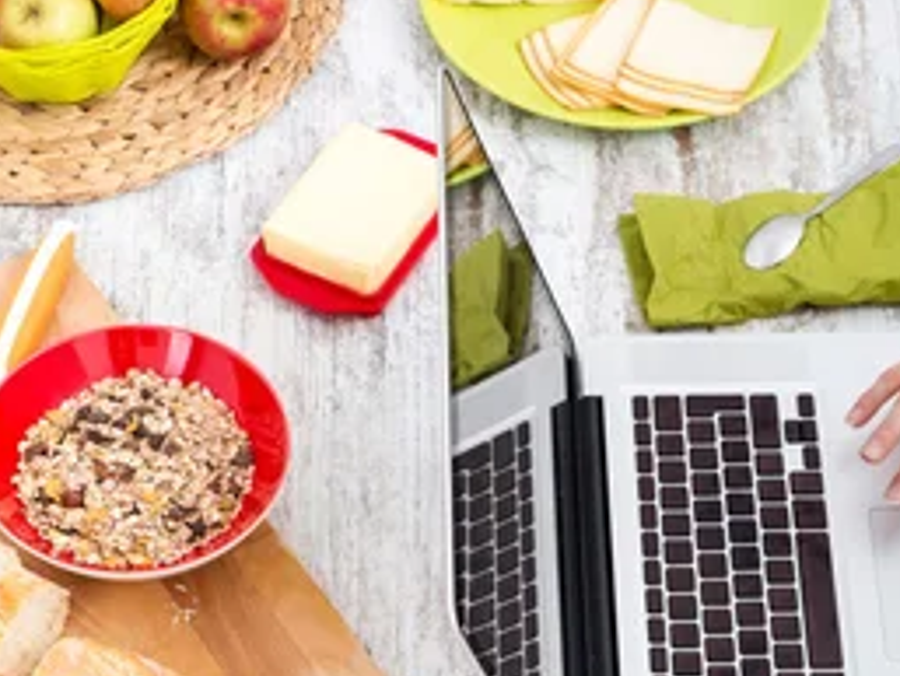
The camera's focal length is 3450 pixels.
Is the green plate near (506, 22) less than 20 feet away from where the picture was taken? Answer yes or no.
yes
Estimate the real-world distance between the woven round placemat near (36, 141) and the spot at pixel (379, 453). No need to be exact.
~1 foot
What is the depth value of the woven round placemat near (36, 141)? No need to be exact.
~7 feet
